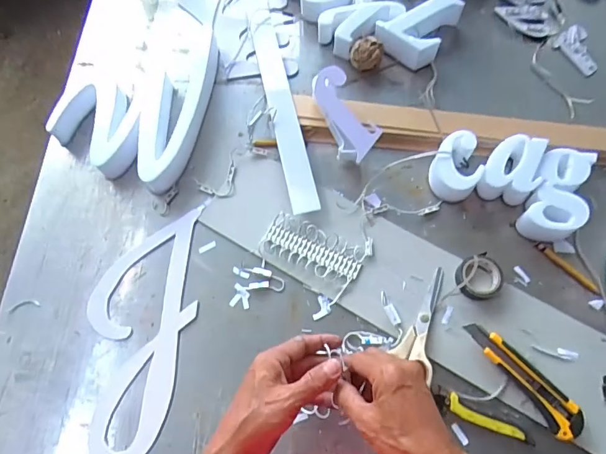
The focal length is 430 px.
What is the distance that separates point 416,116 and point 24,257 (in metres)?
0.599

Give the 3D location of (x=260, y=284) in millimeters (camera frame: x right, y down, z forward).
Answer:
(-57, 78, 583)

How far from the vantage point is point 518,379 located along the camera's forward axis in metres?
0.518

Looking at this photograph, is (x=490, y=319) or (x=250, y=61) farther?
(x=250, y=61)

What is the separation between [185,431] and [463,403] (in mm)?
341

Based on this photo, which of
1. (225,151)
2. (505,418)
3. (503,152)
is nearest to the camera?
(505,418)

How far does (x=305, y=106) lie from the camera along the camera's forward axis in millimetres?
675

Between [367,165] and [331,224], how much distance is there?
12.1cm

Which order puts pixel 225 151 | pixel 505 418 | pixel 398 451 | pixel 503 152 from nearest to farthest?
1. pixel 398 451
2. pixel 505 418
3. pixel 503 152
4. pixel 225 151

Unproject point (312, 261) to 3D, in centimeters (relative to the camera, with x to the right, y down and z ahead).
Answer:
(1.3, 4.7, 58.7)

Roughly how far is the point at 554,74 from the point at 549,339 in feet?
1.365

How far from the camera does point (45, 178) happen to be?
0.662 m

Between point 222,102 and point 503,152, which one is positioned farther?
point 222,102

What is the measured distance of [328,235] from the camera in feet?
1.962

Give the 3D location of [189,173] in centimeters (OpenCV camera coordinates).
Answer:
(-17.0, -8.1, 64.9)

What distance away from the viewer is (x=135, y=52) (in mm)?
734

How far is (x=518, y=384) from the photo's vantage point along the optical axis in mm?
526

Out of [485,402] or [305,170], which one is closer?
[485,402]

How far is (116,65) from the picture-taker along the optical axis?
0.724 meters

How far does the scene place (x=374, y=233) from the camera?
0.604 metres

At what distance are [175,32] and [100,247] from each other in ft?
1.310

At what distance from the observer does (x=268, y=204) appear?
0.619 meters

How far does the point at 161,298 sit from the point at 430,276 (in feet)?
1.196
